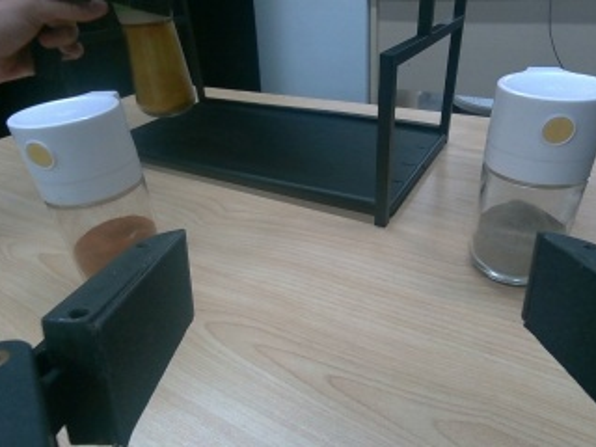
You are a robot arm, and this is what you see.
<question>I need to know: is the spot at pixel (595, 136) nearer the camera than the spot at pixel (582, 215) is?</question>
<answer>Yes.</answer>
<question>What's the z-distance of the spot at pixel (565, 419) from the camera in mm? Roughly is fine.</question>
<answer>193</answer>
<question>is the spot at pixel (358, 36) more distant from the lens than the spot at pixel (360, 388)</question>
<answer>Yes.</answer>
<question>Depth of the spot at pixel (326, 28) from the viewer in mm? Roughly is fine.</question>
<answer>1639</answer>
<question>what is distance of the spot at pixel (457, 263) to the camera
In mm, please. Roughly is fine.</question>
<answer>303</answer>
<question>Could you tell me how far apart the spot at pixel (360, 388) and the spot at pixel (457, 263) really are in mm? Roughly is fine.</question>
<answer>134</answer>
